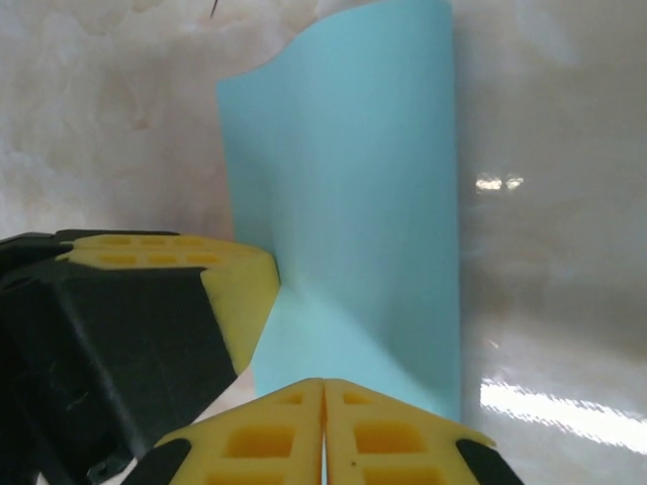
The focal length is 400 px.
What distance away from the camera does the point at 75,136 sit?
192 mm

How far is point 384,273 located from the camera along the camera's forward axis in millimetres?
124

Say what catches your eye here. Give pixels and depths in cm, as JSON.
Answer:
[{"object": "paper", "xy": [354, 182], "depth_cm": 12.2}]

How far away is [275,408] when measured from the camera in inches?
2.91

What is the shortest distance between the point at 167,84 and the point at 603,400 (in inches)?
6.97

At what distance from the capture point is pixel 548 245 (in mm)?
101

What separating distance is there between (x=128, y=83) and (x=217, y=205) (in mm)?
67

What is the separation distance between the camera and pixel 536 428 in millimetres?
111

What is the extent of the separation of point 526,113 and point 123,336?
4.43 inches

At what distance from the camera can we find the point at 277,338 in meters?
0.15

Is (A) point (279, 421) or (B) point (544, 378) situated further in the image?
(B) point (544, 378)

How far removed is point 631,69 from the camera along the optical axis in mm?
86

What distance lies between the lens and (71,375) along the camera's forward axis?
3.65 inches

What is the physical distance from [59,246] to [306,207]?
0.07 meters

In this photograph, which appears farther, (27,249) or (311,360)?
(311,360)

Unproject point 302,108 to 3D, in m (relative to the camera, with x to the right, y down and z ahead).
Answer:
(-0.007, -0.044, 0.126)

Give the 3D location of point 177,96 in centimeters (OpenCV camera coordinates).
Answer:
(-5.7, -5.8, 15.3)

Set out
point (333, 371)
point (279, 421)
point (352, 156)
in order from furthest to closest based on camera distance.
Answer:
point (333, 371)
point (352, 156)
point (279, 421)
